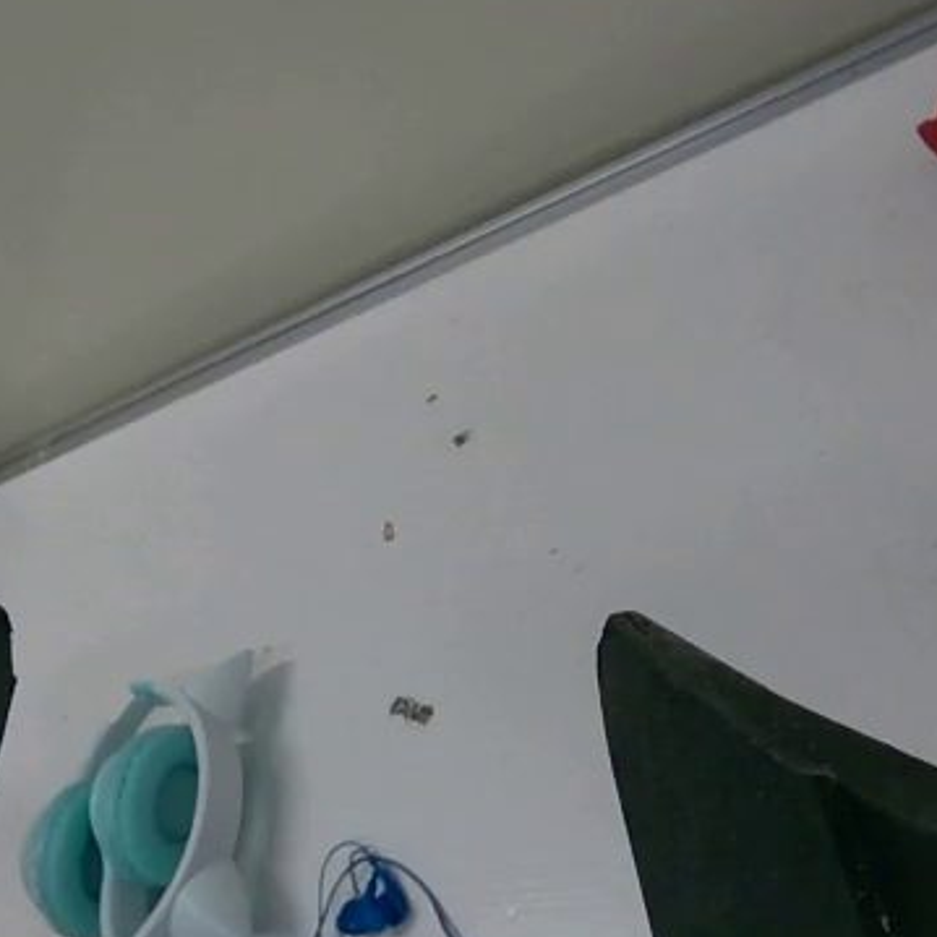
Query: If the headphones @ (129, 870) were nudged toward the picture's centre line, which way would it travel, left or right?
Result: Right.
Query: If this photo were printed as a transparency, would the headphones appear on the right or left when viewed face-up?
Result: Left.
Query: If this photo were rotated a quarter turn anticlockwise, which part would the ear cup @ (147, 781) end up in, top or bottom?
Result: Bottom.
